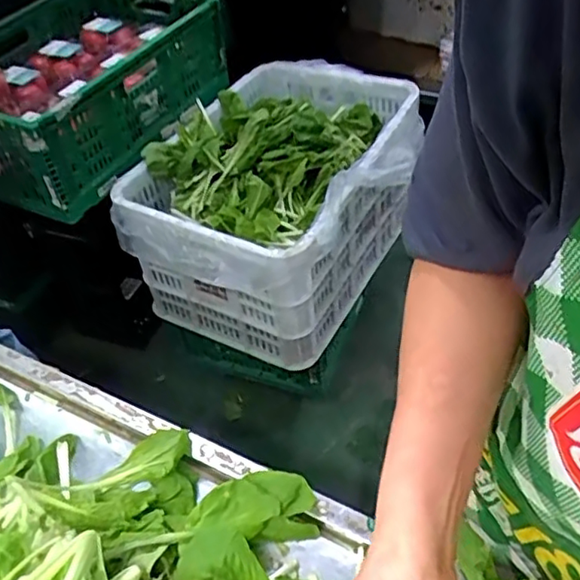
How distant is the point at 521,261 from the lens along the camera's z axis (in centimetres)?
33.9

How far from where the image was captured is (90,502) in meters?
0.497

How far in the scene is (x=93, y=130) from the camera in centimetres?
108.8

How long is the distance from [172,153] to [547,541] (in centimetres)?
95.6

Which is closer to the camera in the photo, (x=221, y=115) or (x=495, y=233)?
(x=495, y=233)

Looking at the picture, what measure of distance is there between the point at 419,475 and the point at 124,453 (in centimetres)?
34.9

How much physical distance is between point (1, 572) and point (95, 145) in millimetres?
863

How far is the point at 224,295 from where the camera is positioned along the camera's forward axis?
45.53 inches

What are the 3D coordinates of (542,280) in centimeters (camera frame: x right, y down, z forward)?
(12.7, -0.5, 30.5)

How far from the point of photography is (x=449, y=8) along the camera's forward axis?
2206mm

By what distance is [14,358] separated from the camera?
0.638 metres

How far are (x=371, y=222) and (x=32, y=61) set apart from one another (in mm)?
729

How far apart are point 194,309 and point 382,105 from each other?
1.934 feet

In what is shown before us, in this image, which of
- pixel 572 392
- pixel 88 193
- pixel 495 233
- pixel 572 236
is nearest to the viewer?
pixel 572 236

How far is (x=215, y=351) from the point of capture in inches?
57.25

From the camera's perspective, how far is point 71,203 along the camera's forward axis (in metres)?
1.131

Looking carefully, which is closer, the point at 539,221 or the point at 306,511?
the point at 539,221

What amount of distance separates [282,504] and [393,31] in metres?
2.003

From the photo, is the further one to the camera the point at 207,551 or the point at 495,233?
the point at 207,551

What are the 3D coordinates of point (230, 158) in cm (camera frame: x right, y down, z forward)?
(-11.0, -24.5, 113.4)

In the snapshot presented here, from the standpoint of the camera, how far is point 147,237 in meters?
1.078

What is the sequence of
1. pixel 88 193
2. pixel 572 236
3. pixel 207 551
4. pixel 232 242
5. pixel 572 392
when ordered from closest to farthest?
pixel 572 236, pixel 572 392, pixel 207 551, pixel 232 242, pixel 88 193

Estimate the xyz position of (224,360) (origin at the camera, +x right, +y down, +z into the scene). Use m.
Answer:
(-0.160, 0.173, 1.490)
